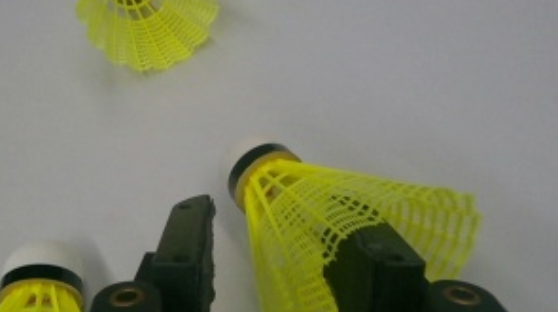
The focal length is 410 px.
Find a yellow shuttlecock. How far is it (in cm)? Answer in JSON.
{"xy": [150, 14], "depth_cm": 21.0}
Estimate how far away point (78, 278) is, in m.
0.139
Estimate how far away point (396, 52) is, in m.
0.179
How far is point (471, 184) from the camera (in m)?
0.146
